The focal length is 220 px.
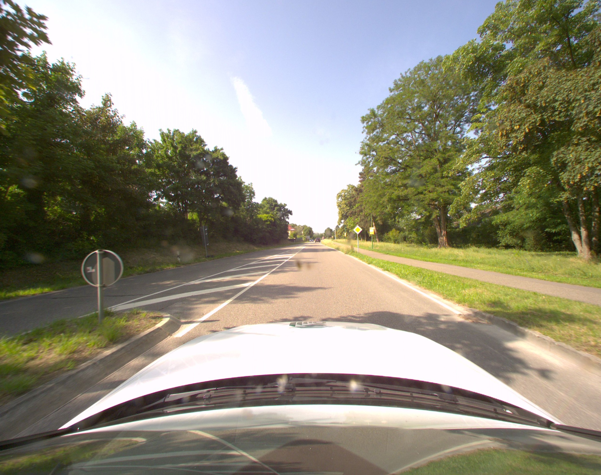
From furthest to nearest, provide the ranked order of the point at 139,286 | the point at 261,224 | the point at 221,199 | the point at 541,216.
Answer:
the point at 261,224
the point at 221,199
the point at 541,216
the point at 139,286

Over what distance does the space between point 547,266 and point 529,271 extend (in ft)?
2.74

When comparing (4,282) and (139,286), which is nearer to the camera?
(139,286)

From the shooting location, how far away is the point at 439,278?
7780mm

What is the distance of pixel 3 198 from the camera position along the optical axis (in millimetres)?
9217

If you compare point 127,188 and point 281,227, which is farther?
point 281,227

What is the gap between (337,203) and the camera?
237 feet

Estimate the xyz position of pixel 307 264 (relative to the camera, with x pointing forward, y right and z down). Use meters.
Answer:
(13.72, 0.15, 1.68)

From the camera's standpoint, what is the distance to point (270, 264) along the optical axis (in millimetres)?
13683

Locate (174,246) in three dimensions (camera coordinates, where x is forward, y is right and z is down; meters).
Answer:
(21.81, -12.65, 0.98)

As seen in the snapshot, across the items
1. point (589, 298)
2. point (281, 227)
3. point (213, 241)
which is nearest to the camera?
point (589, 298)

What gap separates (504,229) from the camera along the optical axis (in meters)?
21.5

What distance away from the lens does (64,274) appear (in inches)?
428

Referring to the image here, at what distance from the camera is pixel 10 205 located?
9254 millimetres

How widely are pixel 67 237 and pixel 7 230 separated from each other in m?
3.67

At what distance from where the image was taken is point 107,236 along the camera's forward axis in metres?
14.2

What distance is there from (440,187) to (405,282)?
1508 centimetres

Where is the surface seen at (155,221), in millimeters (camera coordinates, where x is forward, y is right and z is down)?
(20989, -13889, -1326)

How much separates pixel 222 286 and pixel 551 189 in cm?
1342

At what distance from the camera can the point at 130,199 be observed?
14174mm

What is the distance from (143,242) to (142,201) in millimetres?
5112

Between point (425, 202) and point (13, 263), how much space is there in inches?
1043

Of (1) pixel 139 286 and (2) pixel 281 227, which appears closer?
(1) pixel 139 286
